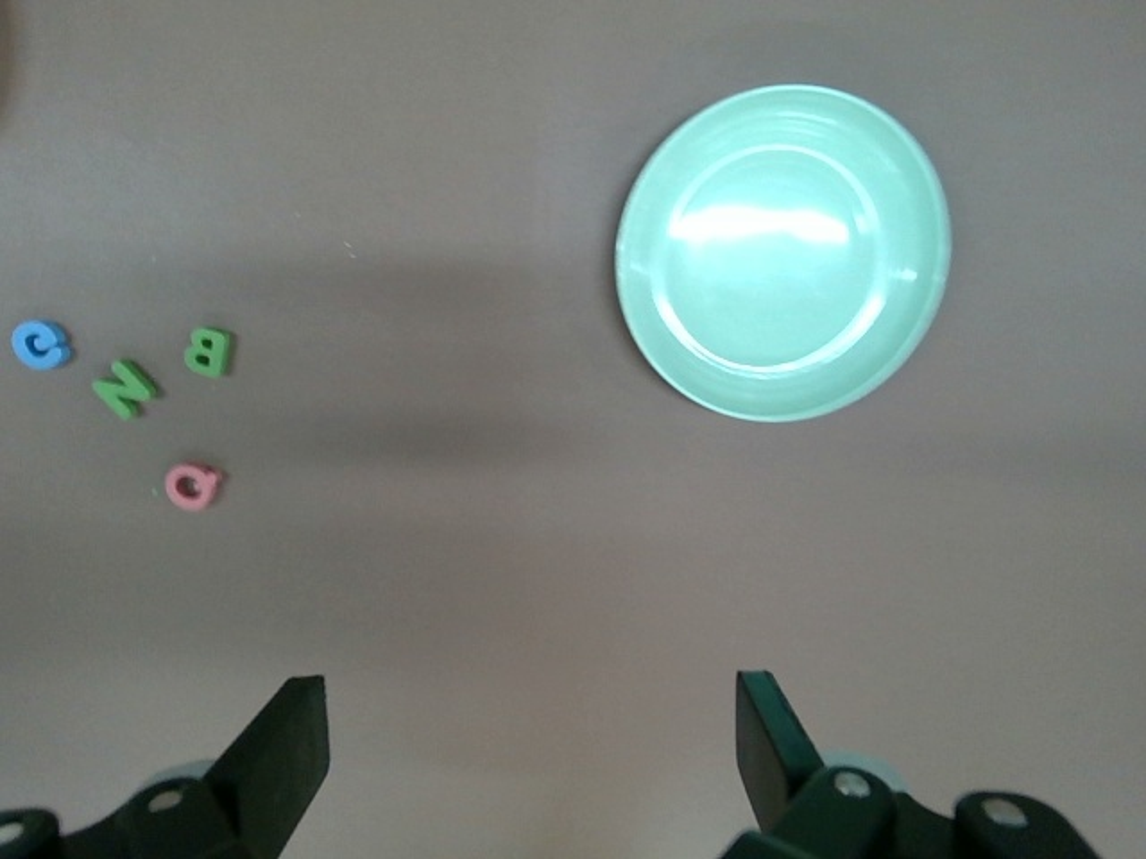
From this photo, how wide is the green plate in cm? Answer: 20.0
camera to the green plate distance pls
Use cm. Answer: 43.3
